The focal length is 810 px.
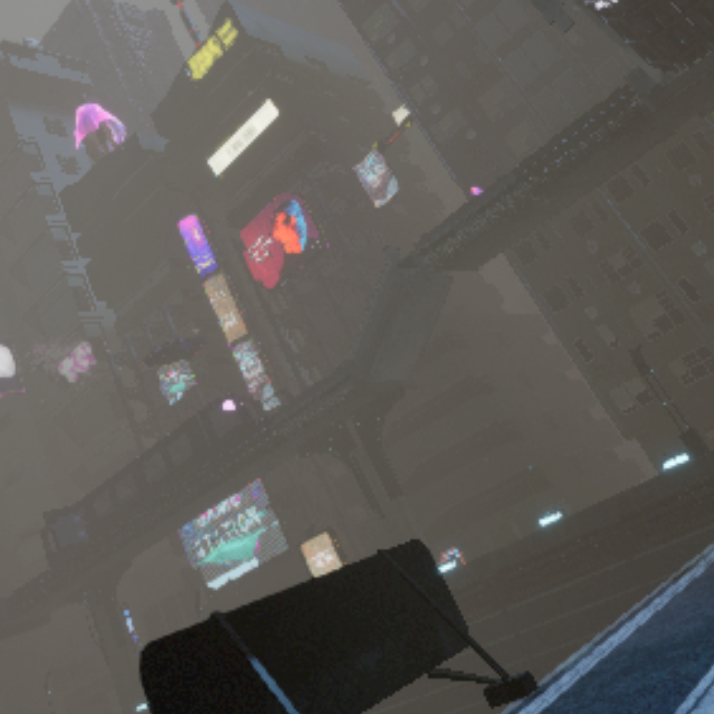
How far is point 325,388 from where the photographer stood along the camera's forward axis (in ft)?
144

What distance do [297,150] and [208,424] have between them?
66.9 ft

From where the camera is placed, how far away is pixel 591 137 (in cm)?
3598

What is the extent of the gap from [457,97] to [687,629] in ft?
129

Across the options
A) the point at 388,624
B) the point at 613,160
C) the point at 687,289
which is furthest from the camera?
the point at 687,289

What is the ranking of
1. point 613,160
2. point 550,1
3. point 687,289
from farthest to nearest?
point 687,289 → point 613,160 → point 550,1

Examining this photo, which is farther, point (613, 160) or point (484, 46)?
point (484, 46)

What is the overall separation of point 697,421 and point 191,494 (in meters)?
27.7

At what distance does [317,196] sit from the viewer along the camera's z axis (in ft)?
179

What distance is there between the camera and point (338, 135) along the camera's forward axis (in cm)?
6085

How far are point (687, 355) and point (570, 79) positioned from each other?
15.5m

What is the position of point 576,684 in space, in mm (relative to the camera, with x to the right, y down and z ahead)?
(3121, 4802, 14528)

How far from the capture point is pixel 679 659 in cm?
1310

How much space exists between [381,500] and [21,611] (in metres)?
32.5

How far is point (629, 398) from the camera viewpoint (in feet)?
149

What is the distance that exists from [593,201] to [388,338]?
14232 mm

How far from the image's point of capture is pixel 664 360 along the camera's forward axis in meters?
45.8

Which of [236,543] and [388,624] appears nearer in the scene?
[388,624]

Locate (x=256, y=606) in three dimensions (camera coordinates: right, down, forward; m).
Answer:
(-1.73, 3.83, 13.80)

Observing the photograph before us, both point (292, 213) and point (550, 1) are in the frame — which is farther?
point (292, 213)

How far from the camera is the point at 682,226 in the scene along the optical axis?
43.4 metres

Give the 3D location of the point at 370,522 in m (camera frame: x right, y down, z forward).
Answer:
(0.30, 9.98, 55.54)

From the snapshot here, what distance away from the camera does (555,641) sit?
38.0 metres
